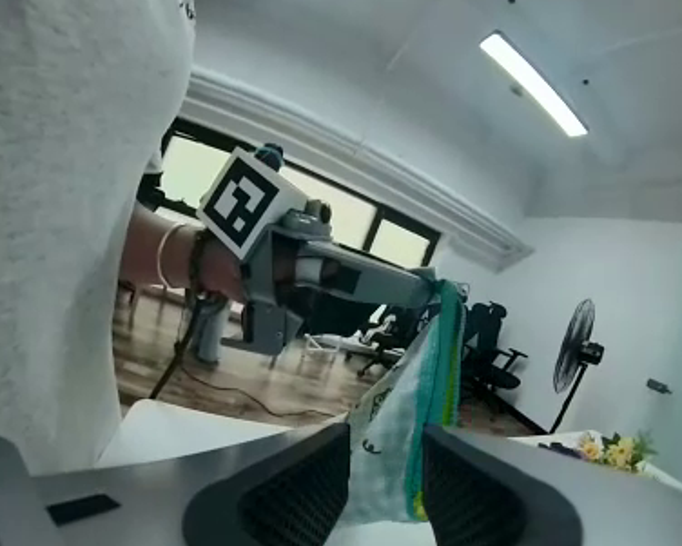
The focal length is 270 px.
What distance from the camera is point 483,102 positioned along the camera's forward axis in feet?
8.68

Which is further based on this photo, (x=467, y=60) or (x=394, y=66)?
(x=394, y=66)

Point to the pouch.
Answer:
(412, 387)

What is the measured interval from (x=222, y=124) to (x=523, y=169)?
3773mm

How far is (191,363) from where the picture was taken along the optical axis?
178.2cm

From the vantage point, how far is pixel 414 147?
112.63 inches

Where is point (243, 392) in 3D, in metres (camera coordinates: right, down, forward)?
(-0.655, 0.773, 1.699)

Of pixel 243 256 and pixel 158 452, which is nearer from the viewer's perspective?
pixel 243 256

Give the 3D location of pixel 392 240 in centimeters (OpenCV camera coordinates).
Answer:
(63.7, -41.3, 336.8)

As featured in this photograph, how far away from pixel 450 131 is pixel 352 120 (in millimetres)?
1178

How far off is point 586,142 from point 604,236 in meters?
1.17

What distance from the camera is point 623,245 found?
6.140 ft

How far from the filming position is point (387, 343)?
265.1 cm

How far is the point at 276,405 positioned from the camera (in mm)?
1687

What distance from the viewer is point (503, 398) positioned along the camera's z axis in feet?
8.83

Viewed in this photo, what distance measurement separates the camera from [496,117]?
9.056ft

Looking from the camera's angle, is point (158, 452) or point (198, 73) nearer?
point (158, 452)

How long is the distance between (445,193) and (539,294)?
5.461ft
